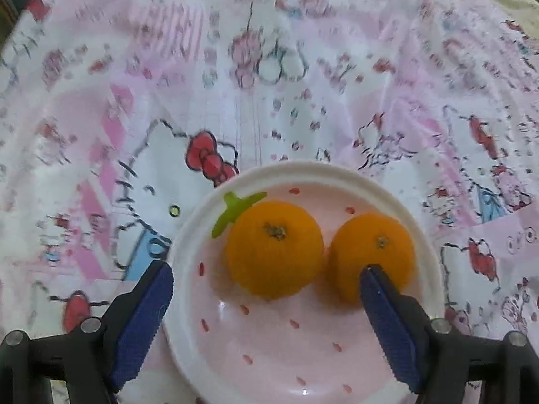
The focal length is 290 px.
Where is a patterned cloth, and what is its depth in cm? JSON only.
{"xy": [185, 58], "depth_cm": 27.7}
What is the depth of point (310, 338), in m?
0.186
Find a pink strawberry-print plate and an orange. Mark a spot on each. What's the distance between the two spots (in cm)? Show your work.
Pink strawberry-print plate: pixel (296, 368), depth ≈ 17.4 cm
Orange: pixel (275, 245), depth ≈ 16.3 cm
Offset across the image ≈ 9.2 cm
Depth offset = 17.4 - 16.3 = 1.1 cm
Straight-line distance = √(offset across the image² + depth offset²) = √(9.2² + 1.1²) = 9.3 cm
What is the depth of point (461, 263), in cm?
20.1
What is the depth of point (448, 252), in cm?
20.7
